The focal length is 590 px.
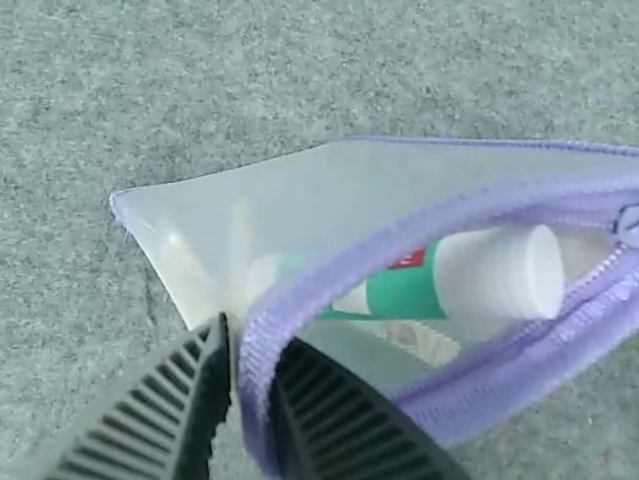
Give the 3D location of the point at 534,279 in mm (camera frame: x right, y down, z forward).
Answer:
(44, 8, 126)

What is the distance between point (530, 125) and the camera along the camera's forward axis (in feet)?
1.142

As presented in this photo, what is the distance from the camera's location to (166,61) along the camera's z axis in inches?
12.24

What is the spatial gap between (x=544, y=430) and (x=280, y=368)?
243 mm

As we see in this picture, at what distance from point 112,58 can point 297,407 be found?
259mm

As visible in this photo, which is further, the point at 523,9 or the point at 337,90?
the point at 523,9

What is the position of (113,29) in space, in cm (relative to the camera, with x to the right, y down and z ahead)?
(-10.9, -11.1, 30.8)

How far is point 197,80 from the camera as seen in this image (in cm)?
31.2

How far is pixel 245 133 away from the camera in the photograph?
0.312m

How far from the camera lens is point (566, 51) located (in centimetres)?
36.3

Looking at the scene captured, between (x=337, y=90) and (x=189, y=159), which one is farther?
(x=337, y=90)

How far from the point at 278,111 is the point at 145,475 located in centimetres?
25.6

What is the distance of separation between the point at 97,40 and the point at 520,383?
0.265 meters

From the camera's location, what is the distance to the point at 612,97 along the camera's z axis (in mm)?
363

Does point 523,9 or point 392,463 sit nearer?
point 392,463

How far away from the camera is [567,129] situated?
35.2cm

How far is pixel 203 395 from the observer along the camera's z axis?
107 mm
